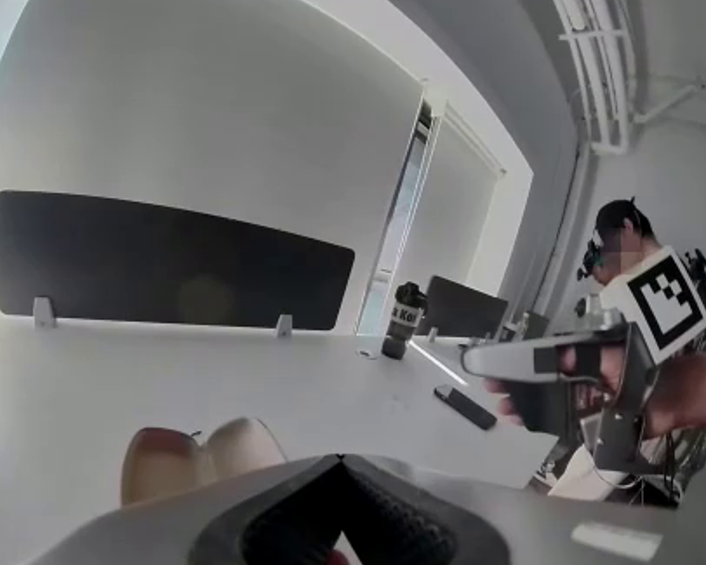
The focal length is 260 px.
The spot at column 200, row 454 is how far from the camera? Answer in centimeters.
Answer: 21.9
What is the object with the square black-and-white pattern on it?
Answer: It is a white panel with a printed marker, attached to a hand-held device.
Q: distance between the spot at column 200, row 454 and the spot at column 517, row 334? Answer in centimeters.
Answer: 161.1
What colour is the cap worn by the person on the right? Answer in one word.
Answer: Black
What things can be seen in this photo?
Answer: Table, desk dividers, bottle, phone-like object, gripper, person, window blinds, pipes
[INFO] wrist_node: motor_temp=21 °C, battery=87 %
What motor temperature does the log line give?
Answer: 21 °C
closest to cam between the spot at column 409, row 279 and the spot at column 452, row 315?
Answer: spot at column 452, row 315
